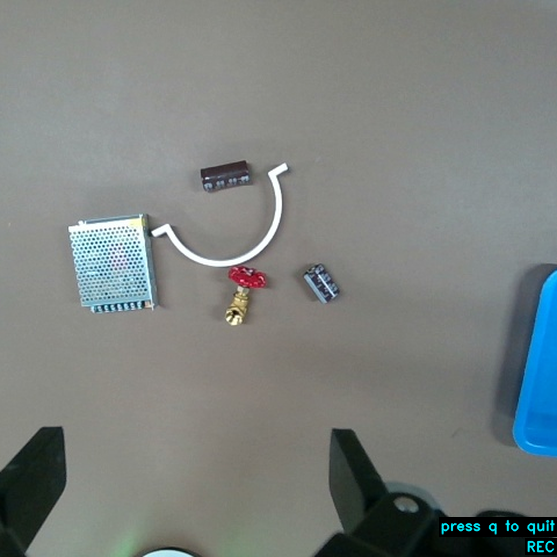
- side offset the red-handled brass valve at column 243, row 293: 3.3 cm right
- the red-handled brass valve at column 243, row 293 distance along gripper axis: 44.8 cm
